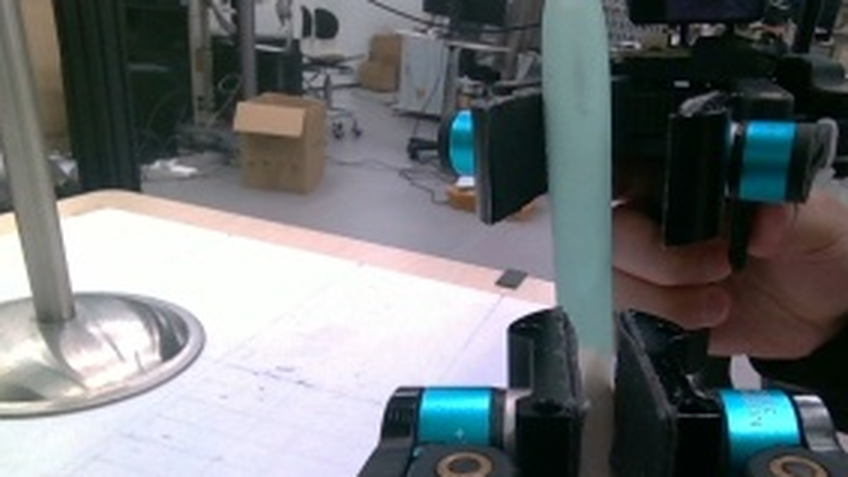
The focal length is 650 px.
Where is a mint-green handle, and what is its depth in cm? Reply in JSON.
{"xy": [573, 70], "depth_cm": 12.1}
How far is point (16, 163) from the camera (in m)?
0.320
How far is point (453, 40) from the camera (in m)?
3.844
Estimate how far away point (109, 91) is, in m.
1.222
